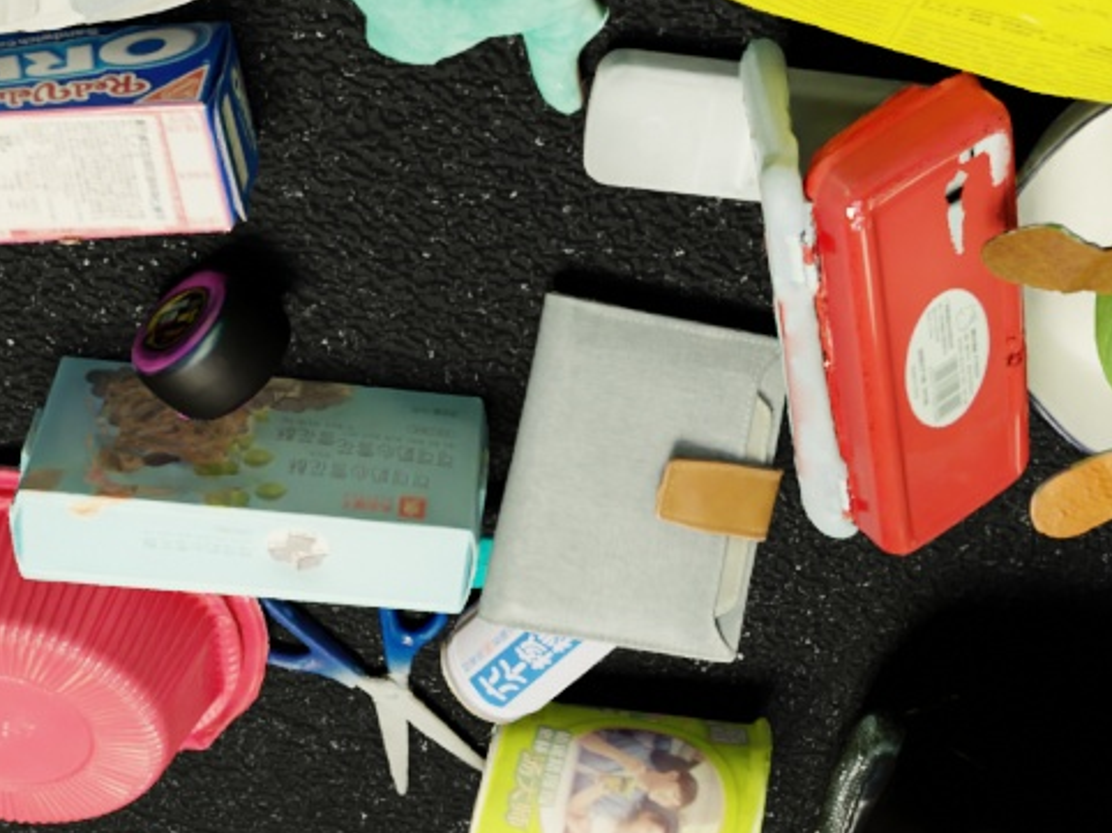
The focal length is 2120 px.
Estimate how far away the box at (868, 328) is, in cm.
75.7
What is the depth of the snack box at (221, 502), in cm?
83.3
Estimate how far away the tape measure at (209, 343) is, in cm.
80.0
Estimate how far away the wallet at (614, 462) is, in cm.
82.3
